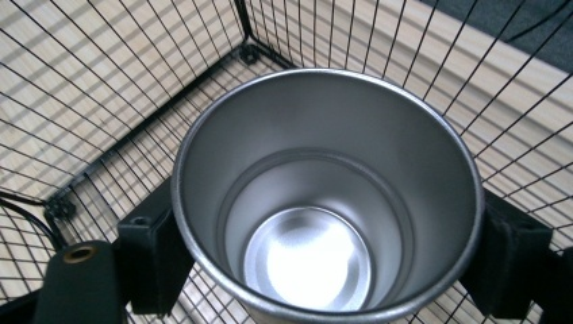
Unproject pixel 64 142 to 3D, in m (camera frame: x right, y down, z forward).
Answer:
(-0.163, -0.014, 0.215)

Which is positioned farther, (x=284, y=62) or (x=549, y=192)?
(x=284, y=62)

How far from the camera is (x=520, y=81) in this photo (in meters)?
0.207

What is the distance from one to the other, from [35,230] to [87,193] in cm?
3.6

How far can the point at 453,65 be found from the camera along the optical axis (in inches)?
8.61

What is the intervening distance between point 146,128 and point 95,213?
0.232ft

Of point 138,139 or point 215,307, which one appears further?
point 138,139

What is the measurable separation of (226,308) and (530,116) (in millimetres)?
231

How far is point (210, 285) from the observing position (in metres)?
0.179

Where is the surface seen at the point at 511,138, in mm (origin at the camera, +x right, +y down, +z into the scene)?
(150, -16, 194)

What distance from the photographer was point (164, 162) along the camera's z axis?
0.215 meters

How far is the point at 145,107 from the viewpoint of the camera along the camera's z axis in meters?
0.233

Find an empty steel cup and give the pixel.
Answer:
(377,155)

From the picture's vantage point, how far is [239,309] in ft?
0.564

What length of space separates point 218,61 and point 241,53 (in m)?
0.020

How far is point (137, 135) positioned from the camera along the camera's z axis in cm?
22.5

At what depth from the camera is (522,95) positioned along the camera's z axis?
0.203m

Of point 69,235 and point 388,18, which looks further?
point 388,18
